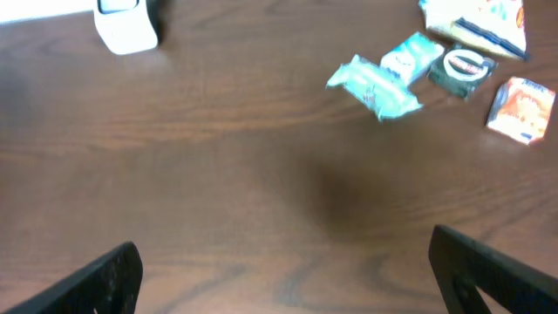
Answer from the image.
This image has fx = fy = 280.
Operator: What's the lateral misalignment of the green packet at (459, 71) relative to the jaws?
Robot: Right by 243 mm
Operator: How far is it, along the gripper's heading, from the fingertips to the green packet at (459, 71)?
Robot: 319 mm
Operator: if the hand moves 590 mm straight ahead, does it still fall short of the orange packet at (521, 105)
Robot: No
Operator: Relative to where the hand is now, is the teal packet at (364, 79) left or right?
Robot: Right
Operator: remaining gripper advance to the teal packet at (364, 79)?
Robot: 304 mm
